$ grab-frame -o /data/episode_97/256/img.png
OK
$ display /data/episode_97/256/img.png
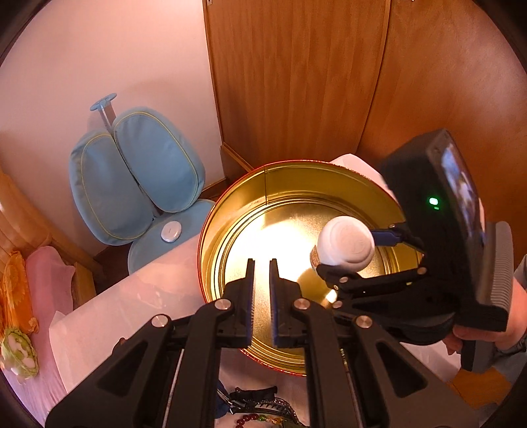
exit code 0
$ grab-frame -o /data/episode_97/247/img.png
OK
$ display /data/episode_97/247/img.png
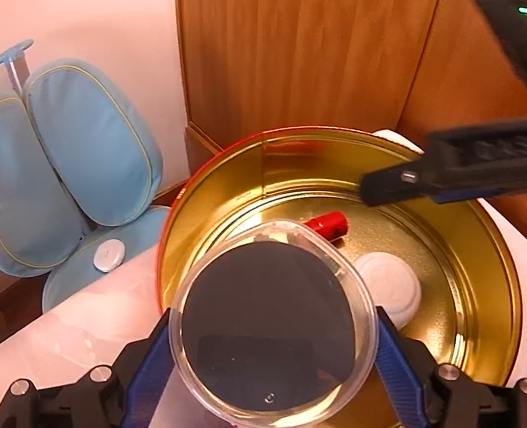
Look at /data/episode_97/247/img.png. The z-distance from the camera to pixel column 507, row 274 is 17.8cm.
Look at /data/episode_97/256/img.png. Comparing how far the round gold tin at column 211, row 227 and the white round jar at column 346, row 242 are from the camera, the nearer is the white round jar.
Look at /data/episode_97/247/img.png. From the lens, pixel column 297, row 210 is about 30.7cm away.
